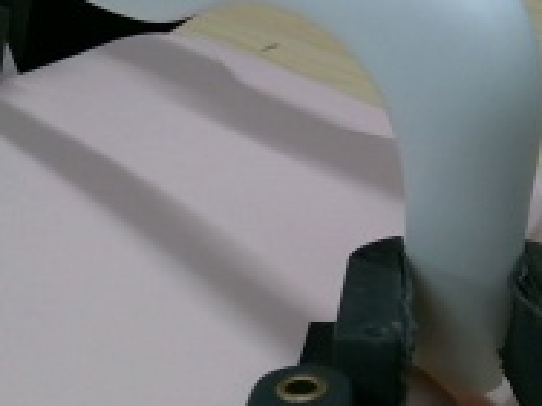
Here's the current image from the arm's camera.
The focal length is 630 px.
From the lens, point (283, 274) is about 14.1cm away.
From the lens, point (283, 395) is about 6.7cm away.
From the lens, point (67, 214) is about 17.7cm away.
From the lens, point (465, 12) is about 7.2cm away.
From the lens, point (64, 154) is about 19.9cm away.
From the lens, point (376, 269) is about 8.8cm away.
